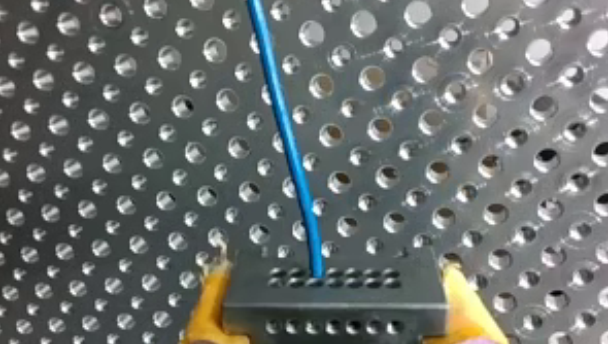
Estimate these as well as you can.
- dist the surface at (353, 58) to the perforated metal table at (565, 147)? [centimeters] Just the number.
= 8.5
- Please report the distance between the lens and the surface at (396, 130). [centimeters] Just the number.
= 24.1
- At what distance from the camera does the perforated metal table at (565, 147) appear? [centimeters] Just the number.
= 22.7
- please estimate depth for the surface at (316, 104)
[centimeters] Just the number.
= 24.6
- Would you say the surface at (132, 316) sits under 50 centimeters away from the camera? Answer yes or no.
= Yes.
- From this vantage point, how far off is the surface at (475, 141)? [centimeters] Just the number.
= 23.5
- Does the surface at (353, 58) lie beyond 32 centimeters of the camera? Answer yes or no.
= No.
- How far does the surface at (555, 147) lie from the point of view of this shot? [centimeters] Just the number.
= 22.8
